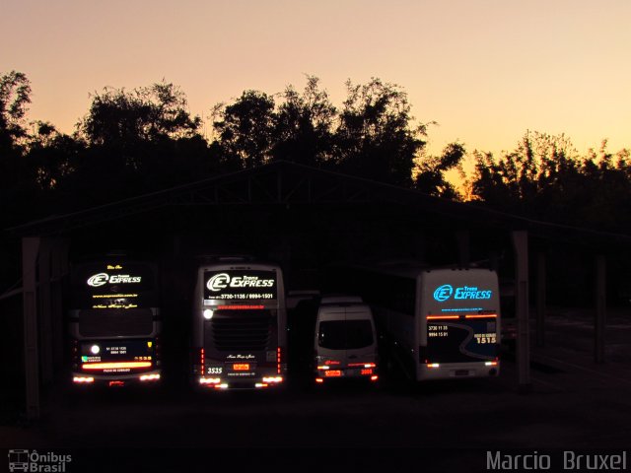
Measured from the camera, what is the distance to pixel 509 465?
12.6 metres

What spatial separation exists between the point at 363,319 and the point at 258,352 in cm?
298

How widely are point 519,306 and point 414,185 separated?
28.0 meters

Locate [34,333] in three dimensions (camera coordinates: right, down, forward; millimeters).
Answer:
(-6538, 2256, 17703)

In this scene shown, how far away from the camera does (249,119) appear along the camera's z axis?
170ft

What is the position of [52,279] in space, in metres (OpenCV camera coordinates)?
(-8.08, 1.32, 23.44)

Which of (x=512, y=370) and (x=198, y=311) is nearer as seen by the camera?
(x=198, y=311)

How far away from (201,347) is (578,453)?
9.47 meters

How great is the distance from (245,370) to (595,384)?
981 cm

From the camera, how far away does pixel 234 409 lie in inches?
730

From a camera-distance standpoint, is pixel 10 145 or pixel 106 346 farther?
pixel 10 145

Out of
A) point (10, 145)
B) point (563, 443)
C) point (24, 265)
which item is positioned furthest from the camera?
point (10, 145)

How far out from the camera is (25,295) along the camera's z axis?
57.2 ft

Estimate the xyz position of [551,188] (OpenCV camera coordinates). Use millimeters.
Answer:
(19461, -3941, 62812)

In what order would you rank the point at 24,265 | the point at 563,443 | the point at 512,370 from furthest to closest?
1. the point at 512,370
2. the point at 24,265
3. the point at 563,443

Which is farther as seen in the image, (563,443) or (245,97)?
(245,97)

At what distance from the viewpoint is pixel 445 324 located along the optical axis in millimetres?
19703

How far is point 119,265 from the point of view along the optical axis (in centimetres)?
1961

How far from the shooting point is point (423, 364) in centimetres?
1972

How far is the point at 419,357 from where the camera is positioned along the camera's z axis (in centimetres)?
1972

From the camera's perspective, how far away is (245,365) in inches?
760

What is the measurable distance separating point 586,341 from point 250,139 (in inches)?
1072

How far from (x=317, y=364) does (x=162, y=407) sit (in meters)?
4.13
